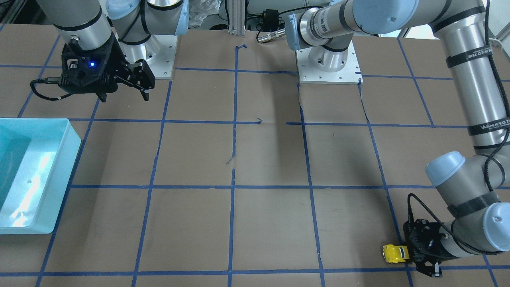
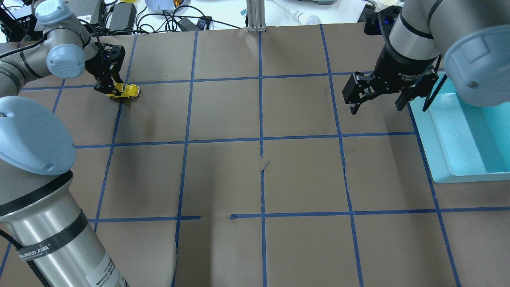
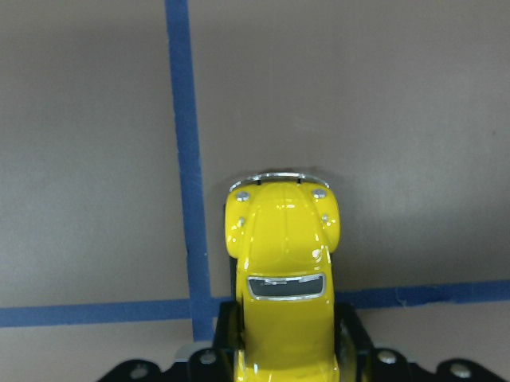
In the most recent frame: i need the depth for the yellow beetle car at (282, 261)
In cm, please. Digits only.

14.1

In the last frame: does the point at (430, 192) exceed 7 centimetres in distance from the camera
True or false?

true

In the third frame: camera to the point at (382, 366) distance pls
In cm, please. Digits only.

10.7

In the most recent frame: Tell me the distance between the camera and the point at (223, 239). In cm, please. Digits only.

17.4

